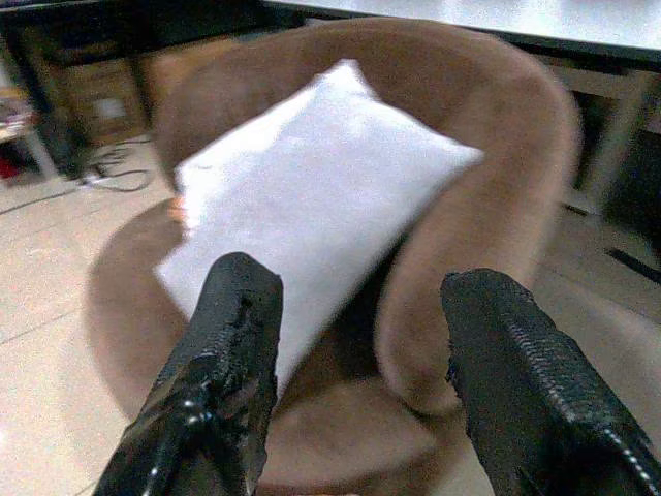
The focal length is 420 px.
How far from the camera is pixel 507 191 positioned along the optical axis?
46.8 centimetres

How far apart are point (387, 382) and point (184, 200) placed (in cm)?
50.0

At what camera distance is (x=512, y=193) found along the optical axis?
0.466m

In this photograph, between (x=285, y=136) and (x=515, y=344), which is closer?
(x=515, y=344)

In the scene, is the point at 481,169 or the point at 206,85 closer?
the point at 481,169

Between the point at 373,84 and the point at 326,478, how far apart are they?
0.650 meters

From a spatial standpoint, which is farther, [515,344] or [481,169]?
[481,169]

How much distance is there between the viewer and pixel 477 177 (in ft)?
1.621

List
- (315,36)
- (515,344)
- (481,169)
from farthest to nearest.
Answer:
(315,36) → (481,169) → (515,344)

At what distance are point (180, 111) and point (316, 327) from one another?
0.632 m

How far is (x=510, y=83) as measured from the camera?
1.914ft

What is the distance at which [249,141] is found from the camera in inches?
28.84

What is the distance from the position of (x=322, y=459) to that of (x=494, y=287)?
0.502 metres

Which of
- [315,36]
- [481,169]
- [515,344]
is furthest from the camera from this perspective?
[315,36]

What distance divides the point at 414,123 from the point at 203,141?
0.548 m

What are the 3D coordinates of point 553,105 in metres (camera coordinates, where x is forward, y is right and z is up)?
(0.542, 0.289, 0.179)

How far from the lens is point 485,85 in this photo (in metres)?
0.603

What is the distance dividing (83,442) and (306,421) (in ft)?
2.230

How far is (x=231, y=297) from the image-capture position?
7.6 centimetres

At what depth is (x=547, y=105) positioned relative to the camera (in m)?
0.542

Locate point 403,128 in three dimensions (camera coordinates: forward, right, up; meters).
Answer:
(0.526, 0.091, 0.144)

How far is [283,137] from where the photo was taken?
1.914 feet

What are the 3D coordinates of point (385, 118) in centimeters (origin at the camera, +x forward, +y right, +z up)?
(53.7, 7.0, 16.0)
